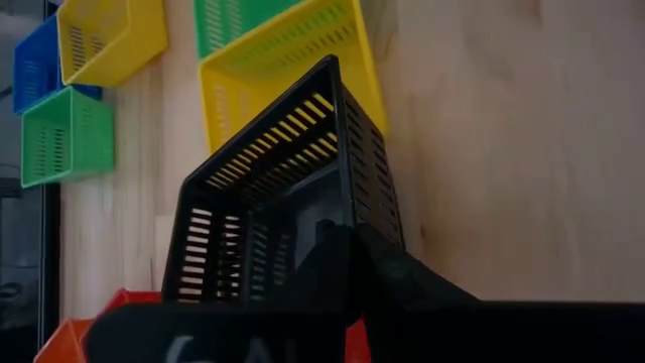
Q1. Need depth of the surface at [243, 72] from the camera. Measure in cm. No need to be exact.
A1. The depth is 30 centimetres.

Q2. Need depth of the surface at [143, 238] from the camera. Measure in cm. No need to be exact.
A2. The depth is 41 centimetres.

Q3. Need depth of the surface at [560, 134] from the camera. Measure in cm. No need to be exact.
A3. The depth is 21 centimetres.

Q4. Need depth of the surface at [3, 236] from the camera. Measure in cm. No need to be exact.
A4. The depth is 254 centimetres.

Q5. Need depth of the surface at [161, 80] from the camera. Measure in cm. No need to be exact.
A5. The depth is 41 centimetres.

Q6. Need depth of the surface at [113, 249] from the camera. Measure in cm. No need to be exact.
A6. The depth is 44 centimetres.

